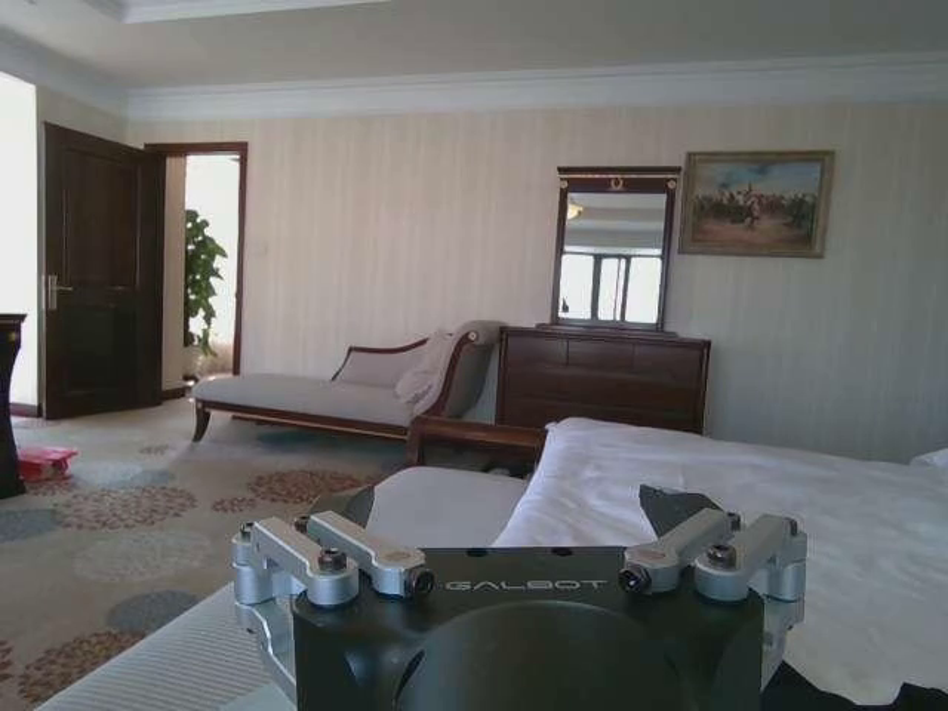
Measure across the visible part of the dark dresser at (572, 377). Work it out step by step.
Actual span ≈ 113.0 cm
Edges: (498, 374), (705, 385)
Span in the image = √((705 - 498)² + (385 - 374)²) = 207 px
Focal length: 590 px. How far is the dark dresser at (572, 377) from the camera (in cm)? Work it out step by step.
Distance = focal length · actual span / span in the image = 590 · 113.0 / 207 = 322.1 cm
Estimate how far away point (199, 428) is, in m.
3.681
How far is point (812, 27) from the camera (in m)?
2.903
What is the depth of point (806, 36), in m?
2.988
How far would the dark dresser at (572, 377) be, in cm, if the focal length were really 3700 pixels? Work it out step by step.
Distance = focal length · actual span / span in the image = 3700 · 113.0 / 207 = 2019.8 cm
